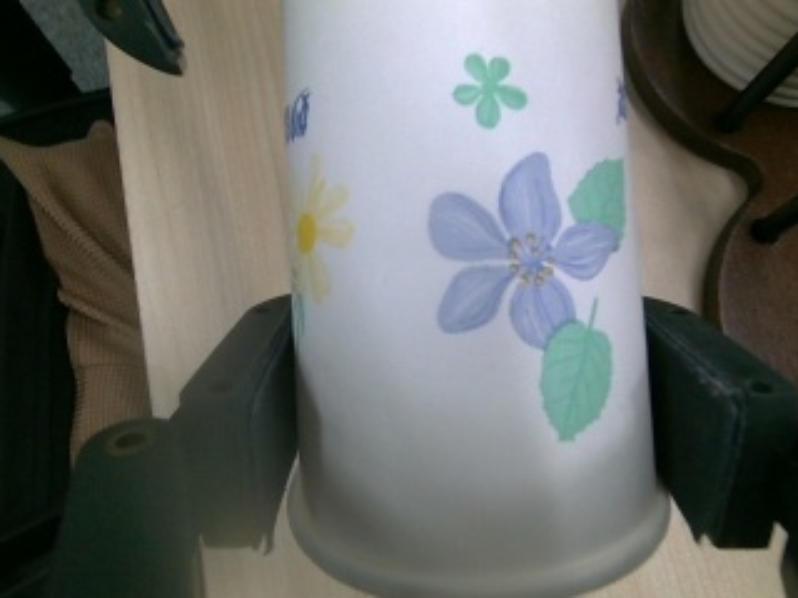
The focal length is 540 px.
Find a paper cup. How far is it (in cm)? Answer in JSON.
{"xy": [475, 492], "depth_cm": 5.9}
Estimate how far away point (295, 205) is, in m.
0.07
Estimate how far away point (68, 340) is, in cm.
27.0
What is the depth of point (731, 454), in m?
0.06
